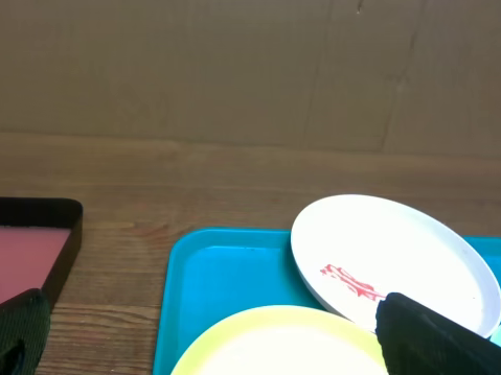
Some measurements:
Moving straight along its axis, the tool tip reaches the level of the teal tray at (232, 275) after 18.8 cm.
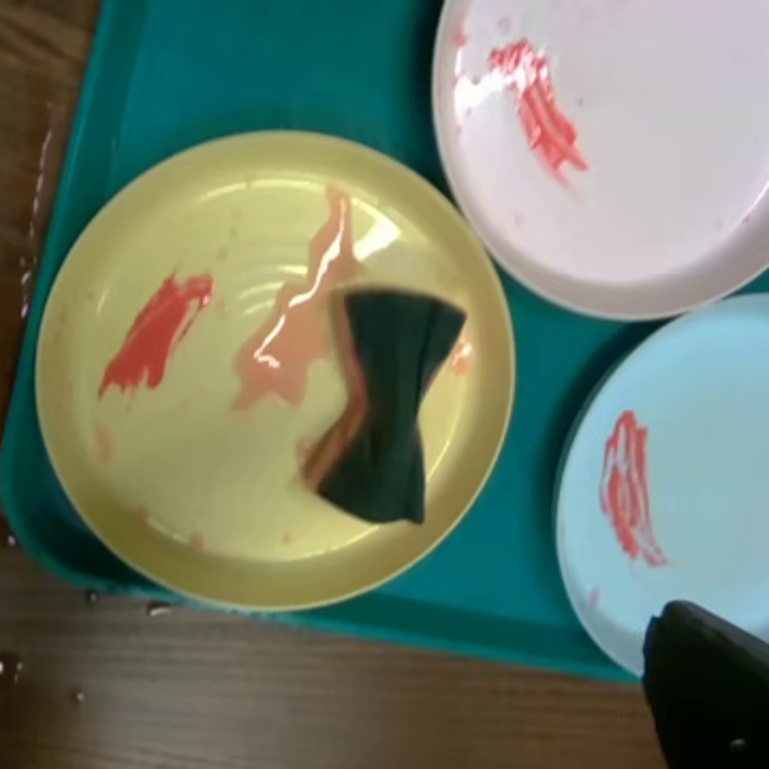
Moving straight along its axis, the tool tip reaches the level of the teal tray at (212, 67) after 22.0 cm.
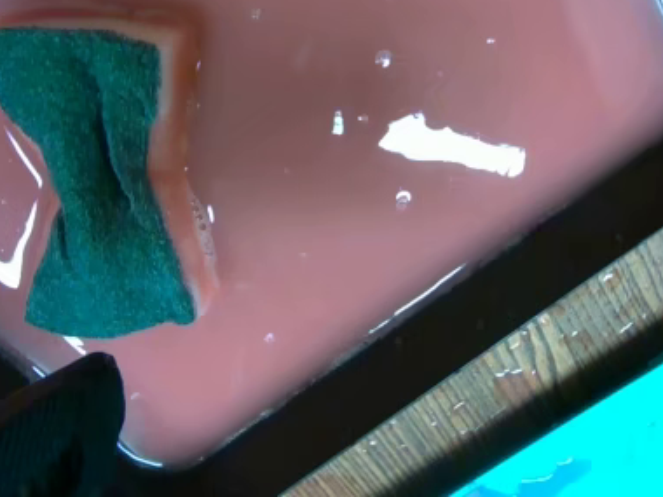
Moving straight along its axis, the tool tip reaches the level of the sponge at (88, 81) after 7.5 cm.
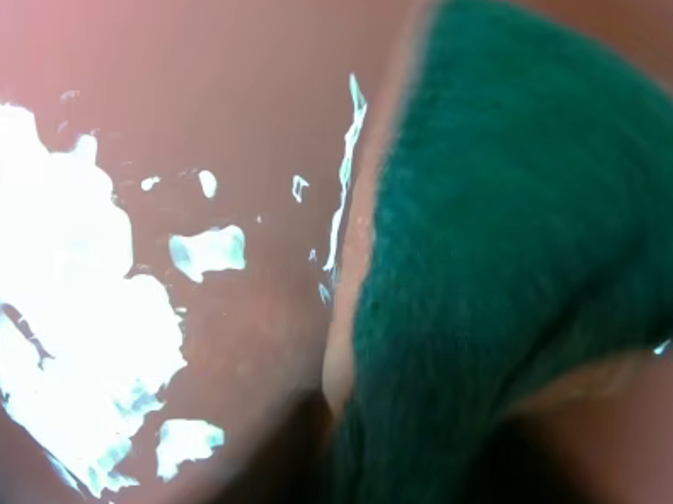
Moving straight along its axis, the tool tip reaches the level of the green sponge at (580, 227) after 0.8 cm.
